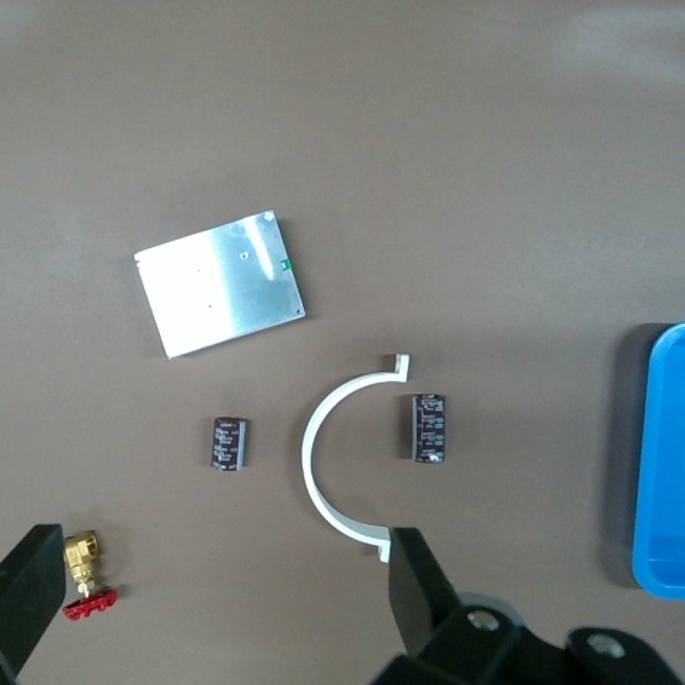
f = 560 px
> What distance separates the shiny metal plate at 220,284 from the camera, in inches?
The camera is 19.4 in from the shiny metal plate at 220,284.
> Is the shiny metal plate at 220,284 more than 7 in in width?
No.
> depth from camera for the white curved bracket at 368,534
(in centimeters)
Close to 52.9 cm.
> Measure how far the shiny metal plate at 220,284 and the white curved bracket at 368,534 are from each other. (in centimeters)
Just about 27.6 cm.
